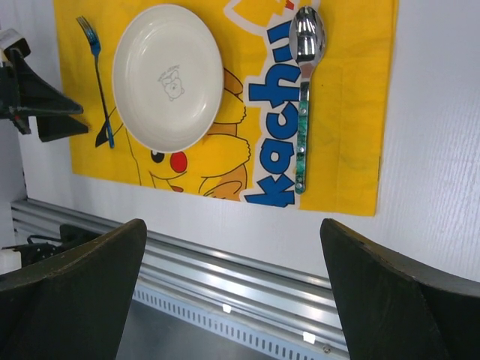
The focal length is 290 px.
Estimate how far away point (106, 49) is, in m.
0.479
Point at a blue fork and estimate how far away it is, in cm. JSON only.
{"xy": [91, 34], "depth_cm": 48.2}
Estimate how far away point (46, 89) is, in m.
0.442
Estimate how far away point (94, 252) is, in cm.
9.6
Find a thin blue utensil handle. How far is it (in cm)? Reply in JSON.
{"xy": [302, 134], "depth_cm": 35.5}
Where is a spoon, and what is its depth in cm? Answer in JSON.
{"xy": [307, 37], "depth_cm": 31.4}
